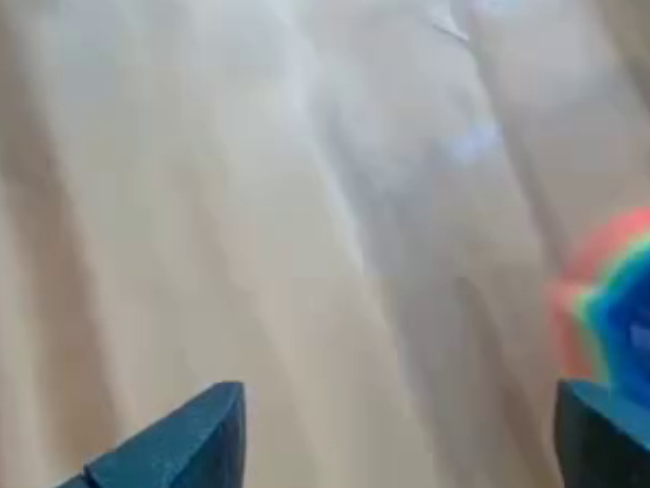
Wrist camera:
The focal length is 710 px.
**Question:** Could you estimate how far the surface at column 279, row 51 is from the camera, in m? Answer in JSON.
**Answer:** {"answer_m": 0.375}

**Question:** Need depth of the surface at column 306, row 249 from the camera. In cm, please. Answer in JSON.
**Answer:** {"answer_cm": 34.8}

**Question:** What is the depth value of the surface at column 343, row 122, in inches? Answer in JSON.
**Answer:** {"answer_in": 14.1}

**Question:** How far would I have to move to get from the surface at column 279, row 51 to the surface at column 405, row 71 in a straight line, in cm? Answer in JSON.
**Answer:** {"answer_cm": 6.7}

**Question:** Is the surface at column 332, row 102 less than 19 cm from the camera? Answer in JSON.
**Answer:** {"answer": false}

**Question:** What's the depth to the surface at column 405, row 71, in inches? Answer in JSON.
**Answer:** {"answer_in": 14.0}

